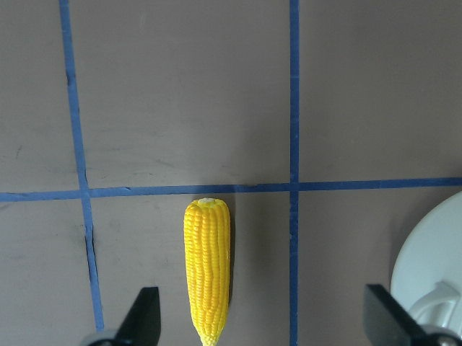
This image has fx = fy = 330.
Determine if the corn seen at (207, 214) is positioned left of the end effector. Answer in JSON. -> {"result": true}
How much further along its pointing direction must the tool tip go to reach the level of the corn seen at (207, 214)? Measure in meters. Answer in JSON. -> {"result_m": 0.181}
